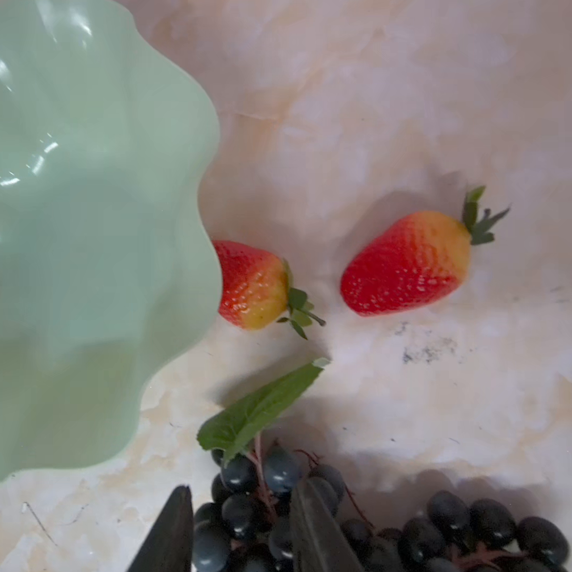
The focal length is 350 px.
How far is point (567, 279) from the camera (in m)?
0.171
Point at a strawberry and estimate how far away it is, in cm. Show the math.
Pixel: (411, 266)
Endpoints: (399, 220), (454, 289)
Span in the image = √((454 − 399)² + (289 − 220)²) = 88 px
Real span ≈ 3.8 cm
Distance = focal length × real span / span in the image = 350 × 3.8 / 88 = 15.1 cm
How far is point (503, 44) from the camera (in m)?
0.181
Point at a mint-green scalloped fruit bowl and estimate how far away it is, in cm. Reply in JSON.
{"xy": [32, 270], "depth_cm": 24.4}
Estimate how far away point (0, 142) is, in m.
0.225
